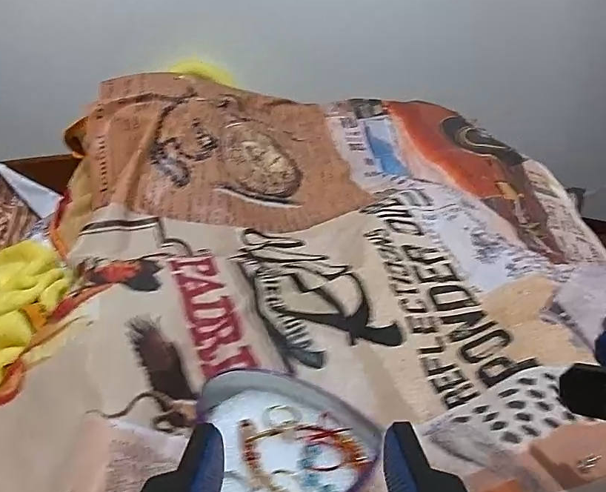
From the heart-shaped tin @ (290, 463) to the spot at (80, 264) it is 30 centimeters.
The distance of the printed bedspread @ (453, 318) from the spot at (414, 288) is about 4 centimeters.
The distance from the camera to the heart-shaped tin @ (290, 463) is 21 centimeters.
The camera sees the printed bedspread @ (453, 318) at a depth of 34 centimeters.
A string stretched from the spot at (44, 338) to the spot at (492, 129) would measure 173 centimeters.
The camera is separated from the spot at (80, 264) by 40 centimeters.
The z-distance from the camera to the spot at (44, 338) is 26 centimeters.
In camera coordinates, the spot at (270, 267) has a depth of 39 centimeters.
